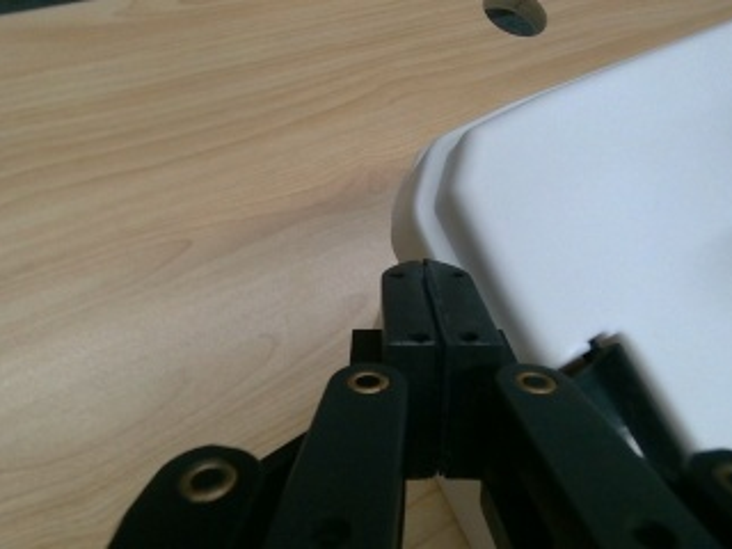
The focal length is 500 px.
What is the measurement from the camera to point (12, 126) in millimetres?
259

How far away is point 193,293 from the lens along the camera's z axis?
239 millimetres

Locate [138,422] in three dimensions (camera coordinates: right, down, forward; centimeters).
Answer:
(-9.7, 6.3, 21.3)

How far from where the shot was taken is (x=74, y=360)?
219mm

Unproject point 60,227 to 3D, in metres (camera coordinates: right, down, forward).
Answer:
(-0.148, -0.023, 0.242)

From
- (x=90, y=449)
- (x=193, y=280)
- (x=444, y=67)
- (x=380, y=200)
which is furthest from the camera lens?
(x=444, y=67)

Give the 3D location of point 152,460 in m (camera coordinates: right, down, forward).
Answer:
(-0.089, 0.078, 0.208)

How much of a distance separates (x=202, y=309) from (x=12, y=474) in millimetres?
97

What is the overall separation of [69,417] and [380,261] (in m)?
0.16

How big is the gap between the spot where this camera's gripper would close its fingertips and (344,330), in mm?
134

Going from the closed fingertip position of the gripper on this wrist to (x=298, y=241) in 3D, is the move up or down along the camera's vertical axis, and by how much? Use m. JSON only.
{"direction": "up", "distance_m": 0.025}

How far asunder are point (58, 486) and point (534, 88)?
0.35m

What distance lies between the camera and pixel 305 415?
0.739 ft

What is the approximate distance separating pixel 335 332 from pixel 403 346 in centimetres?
16.7

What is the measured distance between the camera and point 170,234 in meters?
0.25

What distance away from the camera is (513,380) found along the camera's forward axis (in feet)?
0.23

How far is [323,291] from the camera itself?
0.25m

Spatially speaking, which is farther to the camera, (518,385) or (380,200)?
(380,200)

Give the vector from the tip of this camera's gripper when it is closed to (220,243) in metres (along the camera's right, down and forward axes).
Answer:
(-0.085, -0.023, 0.139)

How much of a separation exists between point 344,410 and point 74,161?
0.25 m

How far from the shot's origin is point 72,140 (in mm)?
261

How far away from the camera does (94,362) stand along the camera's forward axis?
0.721ft

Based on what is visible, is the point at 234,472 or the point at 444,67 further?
the point at 444,67

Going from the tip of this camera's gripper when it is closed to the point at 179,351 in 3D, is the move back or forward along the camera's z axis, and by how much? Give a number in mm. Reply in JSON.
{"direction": "forward", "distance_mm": 114}

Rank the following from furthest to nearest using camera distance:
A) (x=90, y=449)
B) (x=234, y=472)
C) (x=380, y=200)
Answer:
(x=380, y=200), (x=90, y=449), (x=234, y=472)

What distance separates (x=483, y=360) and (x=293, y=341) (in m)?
0.17

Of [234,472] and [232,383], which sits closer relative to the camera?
[234,472]
